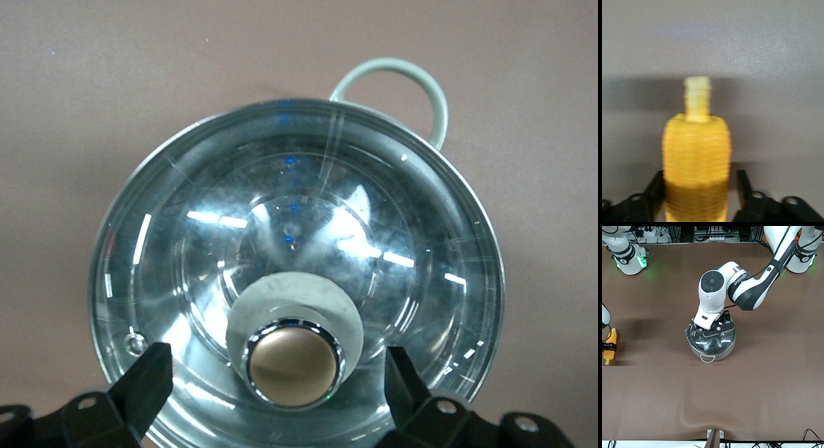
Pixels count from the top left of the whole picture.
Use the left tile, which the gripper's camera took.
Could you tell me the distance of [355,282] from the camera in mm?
296

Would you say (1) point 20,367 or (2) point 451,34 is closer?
(2) point 451,34

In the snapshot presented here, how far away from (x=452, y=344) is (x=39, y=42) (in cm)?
40.4

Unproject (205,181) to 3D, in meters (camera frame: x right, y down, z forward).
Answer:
(-0.058, -0.028, 0.218)

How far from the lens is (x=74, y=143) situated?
12.71 inches

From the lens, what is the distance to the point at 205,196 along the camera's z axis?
0.754 feet

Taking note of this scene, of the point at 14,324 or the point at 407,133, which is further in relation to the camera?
the point at 14,324

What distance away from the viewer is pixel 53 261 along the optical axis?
13.46 inches

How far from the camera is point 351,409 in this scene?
0.224 m

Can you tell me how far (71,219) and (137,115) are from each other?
11.7cm

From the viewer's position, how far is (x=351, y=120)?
194mm

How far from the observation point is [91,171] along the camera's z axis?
1.074 feet

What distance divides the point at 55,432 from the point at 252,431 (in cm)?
15.2

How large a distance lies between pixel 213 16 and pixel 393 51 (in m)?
0.157

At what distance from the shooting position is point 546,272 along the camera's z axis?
13.51 inches

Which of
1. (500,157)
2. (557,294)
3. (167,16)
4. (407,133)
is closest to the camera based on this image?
(407,133)

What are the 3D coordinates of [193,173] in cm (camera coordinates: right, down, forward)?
(-6.2, -3.1, 20.7)

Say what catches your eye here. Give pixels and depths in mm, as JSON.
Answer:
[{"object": "copper-coloured knob", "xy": [291, 362], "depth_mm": 146}]
